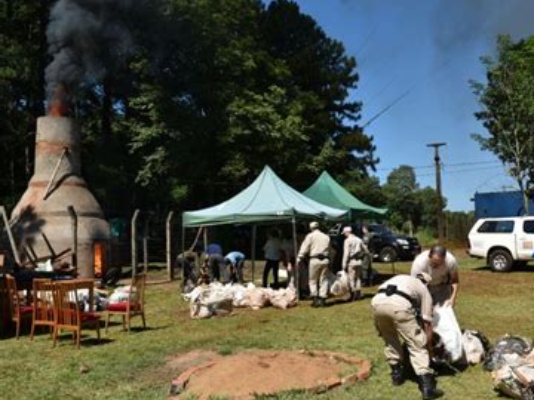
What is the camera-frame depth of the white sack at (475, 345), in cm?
768.8
